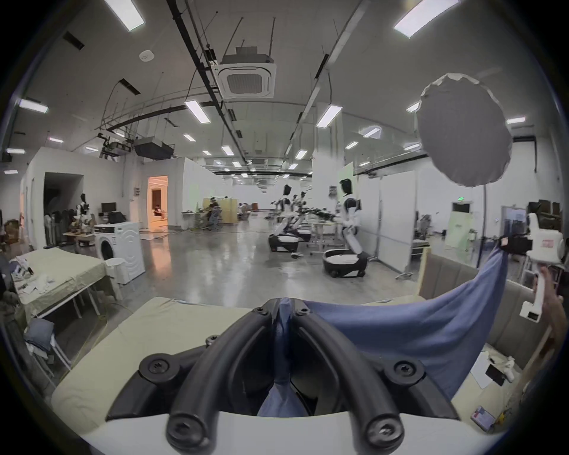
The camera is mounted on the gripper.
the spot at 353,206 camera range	232 cm.
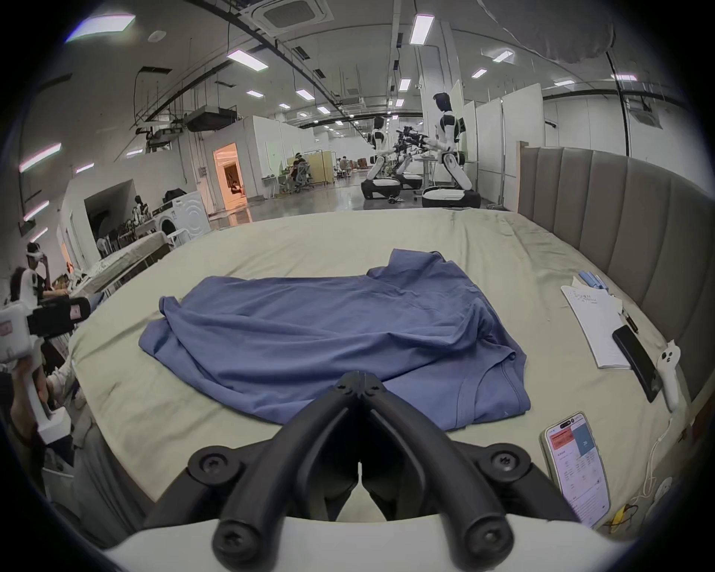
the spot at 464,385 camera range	20 cm.
